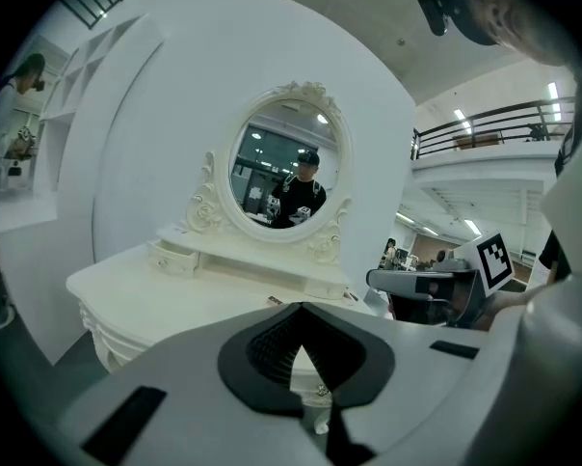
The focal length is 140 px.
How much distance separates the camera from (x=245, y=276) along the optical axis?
53.6 centimetres

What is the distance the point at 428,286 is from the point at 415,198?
4.24m

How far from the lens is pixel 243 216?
21.91 inches

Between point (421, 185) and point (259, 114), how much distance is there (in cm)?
328.3

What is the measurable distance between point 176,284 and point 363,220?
0.78 m

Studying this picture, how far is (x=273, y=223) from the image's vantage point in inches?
24.04

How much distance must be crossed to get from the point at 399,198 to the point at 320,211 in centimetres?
50.5

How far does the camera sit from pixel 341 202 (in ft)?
1.95

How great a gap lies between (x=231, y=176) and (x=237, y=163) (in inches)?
2.28

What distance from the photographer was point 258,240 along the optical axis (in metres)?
0.58

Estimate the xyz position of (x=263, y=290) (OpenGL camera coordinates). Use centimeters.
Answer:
(-9.7, -20.3, -48.6)

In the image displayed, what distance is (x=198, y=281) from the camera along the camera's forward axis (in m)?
0.41

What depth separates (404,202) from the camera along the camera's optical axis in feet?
10.75

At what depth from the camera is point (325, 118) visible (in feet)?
1.78

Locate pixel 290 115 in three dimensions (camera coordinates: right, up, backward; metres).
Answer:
(-0.006, 0.510, -0.531)

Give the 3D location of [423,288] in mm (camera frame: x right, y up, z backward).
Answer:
(147, -63, -121)

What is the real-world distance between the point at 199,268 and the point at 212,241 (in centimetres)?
11.0

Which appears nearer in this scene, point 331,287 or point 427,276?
point 427,276

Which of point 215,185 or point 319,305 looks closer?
point 319,305

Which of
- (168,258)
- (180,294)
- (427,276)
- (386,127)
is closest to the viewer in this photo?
(427,276)

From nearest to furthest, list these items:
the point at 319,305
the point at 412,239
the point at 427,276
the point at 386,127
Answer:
the point at 319,305 < the point at 427,276 < the point at 386,127 < the point at 412,239

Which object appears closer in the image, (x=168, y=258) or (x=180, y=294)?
(x=180, y=294)

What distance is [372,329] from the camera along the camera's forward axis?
63 millimetres
